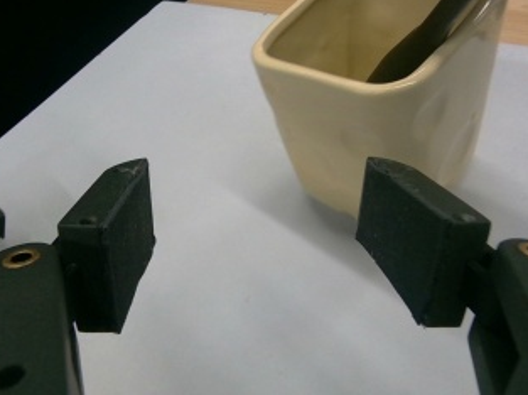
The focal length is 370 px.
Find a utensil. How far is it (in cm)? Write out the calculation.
Location: (420, 31)
Endpoints: (415, 27), (437, 48)
Size in the image = sqrt((437 - 415)**2 + (48 - 27)**2) = 30 px
Physical size ~ 1.1 cm
Depth = focal length * physical size / size in the image = 370 * 1.1 / 30 = 13.6 cm
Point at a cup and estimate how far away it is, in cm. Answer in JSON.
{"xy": [382, 117], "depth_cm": 13.2}
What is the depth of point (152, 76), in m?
0.406
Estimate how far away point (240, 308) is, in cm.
21.3
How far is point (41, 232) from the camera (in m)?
0.318
